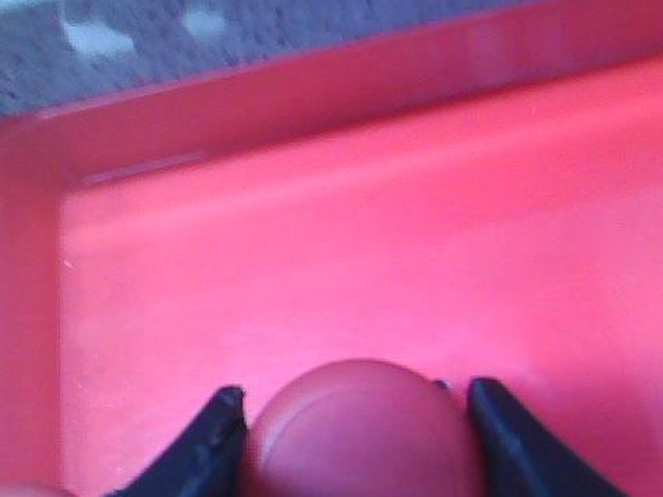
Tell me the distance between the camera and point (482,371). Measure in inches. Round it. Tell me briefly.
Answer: Somewhere near 8 inches.
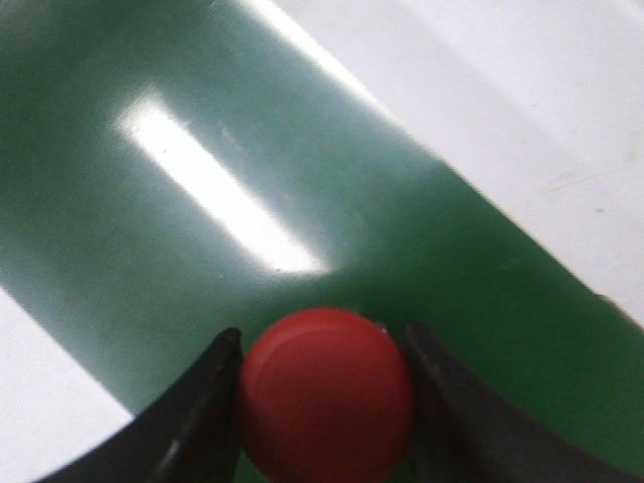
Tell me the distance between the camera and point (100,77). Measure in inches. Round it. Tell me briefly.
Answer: Somewhere near 8 inches.
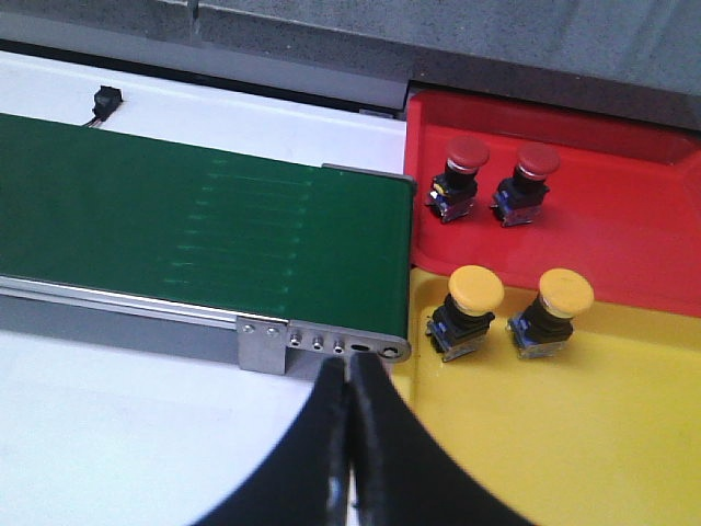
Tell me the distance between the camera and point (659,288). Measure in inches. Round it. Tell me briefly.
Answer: Somewhere near 19 inches.
